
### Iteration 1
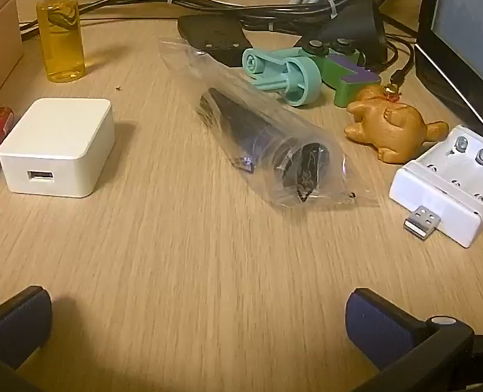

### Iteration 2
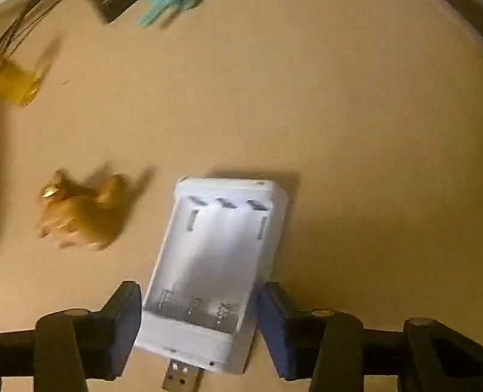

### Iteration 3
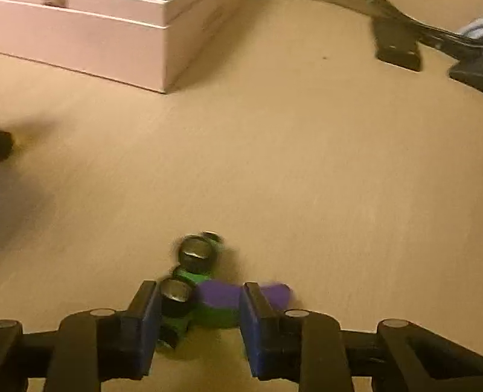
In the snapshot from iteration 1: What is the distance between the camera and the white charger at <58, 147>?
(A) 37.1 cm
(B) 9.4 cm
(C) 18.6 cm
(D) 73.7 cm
(C) 18.6 cm
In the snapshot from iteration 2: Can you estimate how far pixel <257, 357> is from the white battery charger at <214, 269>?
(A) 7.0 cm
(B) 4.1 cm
(B) 4.1 cm
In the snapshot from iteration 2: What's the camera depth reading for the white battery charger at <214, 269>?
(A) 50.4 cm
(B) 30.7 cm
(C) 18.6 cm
(C) 18.6 cm
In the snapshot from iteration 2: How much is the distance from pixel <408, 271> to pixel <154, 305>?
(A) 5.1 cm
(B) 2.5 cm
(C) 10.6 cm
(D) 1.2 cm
(C) 10.6 cm
